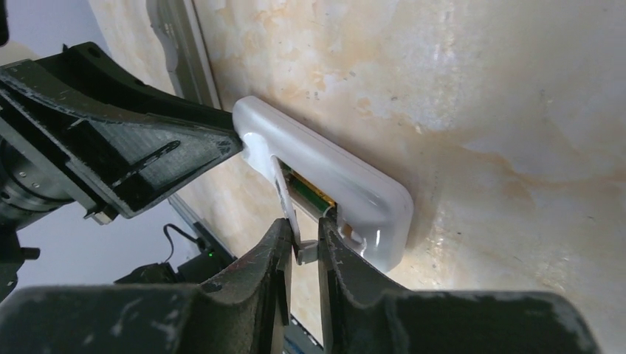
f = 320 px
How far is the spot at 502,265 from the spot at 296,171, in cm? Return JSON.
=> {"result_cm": 9.6}
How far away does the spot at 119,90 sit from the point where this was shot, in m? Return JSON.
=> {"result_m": 0.204}
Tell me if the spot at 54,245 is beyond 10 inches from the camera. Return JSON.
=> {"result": true}
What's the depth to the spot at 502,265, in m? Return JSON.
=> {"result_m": 0.114}
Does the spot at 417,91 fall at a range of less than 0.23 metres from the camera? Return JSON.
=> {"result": true}
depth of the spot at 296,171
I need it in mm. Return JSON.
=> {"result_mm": 160}
